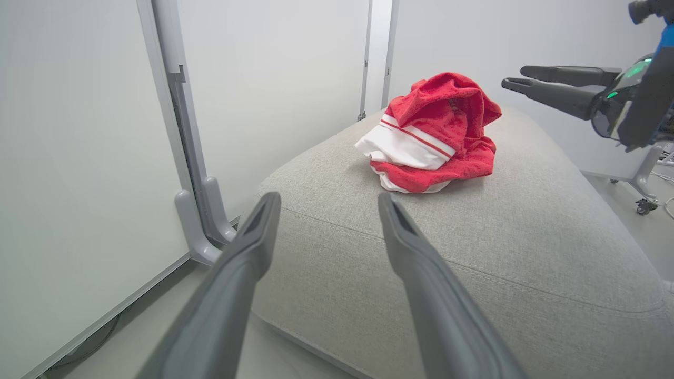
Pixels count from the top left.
Question: How far into the scene is pixel (x=509, y=245), counting from the camera? [m]
Answer: 0.272 metres, roughly.

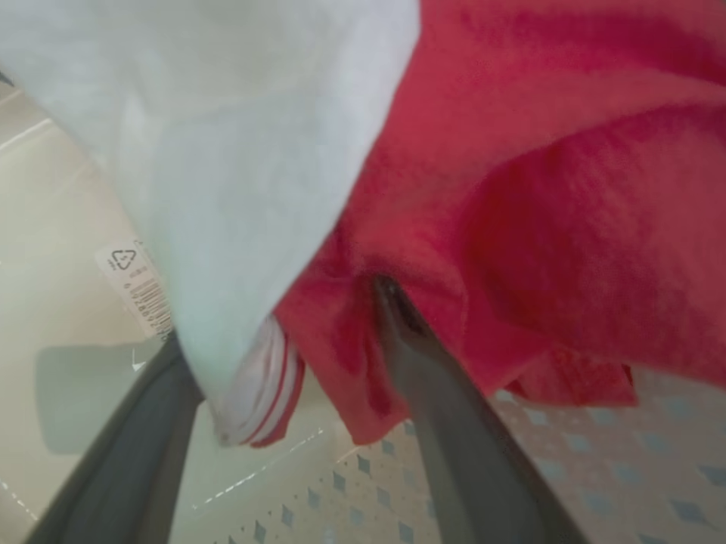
Question: How far into the scene is the label sticker seen at (x=134, y=288), counting from the camera? [m]
Answer: 0.140 metres, roughly.

